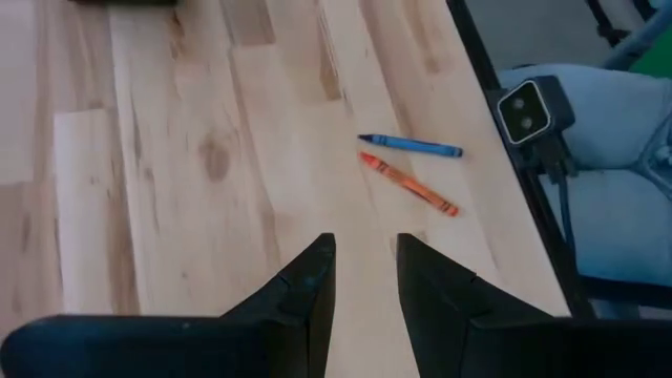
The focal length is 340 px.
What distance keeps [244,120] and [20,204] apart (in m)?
0.163

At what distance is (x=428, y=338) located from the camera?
0.077 metres

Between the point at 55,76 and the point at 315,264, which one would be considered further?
the point at 55,76

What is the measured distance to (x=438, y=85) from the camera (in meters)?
0.318

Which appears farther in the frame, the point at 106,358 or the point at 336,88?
the point at 336,88

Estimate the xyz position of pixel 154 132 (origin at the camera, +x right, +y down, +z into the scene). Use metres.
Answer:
(-0.141, -0.045, 0.260)

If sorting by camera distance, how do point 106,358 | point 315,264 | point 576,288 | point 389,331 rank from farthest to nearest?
point 576,288
point 389,331
point 315,264
point 106,358

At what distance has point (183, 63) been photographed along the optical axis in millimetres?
280

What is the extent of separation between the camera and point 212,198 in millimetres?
254

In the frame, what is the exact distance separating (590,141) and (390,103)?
0.534 meters

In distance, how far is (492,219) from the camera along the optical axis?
11.36 inches

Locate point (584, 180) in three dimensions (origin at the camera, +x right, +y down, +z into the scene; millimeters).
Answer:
(452, -21, 619)

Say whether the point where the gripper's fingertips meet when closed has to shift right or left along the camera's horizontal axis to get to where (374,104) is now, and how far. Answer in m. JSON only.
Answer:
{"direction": "right", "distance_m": 0.022}

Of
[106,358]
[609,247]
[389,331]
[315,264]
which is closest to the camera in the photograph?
[106,358]

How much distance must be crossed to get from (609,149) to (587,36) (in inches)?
51.50

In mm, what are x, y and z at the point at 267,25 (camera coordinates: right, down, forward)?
(-64, -149, 304)

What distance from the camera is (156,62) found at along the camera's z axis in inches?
10.89

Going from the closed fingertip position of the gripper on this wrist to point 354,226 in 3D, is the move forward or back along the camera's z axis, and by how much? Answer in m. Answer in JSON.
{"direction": "forward", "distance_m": 0.157}

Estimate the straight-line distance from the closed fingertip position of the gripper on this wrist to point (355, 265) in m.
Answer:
0.153

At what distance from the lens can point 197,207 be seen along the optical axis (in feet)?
0.821

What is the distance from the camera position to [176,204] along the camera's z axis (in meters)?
0.248

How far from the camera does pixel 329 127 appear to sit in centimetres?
28.7

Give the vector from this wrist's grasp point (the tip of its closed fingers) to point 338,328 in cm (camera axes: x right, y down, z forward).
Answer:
(-1.0, 7.9, 13.4)

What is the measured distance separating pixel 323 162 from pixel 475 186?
13.3cm

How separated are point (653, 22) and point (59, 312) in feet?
3.253

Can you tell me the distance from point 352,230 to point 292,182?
0.060 metres
